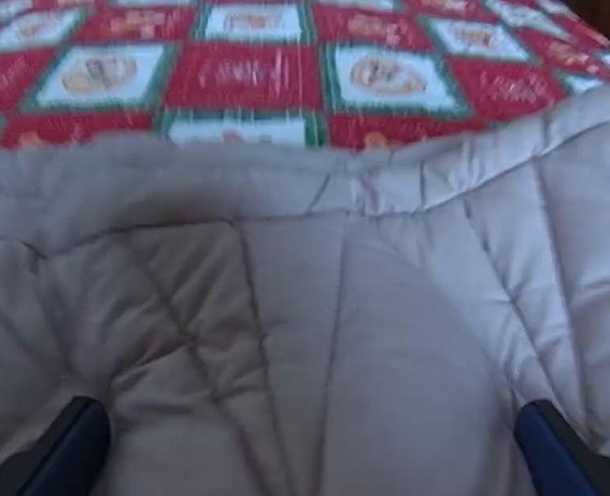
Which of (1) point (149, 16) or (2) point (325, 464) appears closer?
(2) point (325, 464)

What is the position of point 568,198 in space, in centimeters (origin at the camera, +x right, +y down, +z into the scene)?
(7.8, -1.5, 12.9)

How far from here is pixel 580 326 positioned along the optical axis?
0.11 meters

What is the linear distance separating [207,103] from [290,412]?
0.22 m

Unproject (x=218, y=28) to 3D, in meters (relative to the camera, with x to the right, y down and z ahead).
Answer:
(-0.068, -0.174, 0.355)

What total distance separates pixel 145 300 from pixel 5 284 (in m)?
0.05

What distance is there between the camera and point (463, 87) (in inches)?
12.22

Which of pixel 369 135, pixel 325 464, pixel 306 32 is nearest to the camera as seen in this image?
pixel 325 464

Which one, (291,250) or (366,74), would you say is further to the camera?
(366,74)

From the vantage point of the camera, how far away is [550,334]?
11.5cm

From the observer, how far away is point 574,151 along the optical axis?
13.4 cm

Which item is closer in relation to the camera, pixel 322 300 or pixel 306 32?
pixel 322 300

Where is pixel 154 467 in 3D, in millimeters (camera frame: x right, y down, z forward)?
(-33, 47, 95)

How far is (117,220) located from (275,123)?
0.15 m

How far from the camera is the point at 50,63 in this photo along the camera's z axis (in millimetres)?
306

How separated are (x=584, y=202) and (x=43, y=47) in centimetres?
38.0

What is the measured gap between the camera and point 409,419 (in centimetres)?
10.0

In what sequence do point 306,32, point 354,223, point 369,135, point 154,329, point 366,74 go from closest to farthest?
point 154,329, point 354,223, point 369,135, point 366,74, point 306,32

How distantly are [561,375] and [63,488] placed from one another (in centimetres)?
11.8

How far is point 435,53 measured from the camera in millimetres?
348

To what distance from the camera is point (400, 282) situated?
12.7cm

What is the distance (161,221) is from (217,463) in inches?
2.75

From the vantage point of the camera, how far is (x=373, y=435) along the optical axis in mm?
98
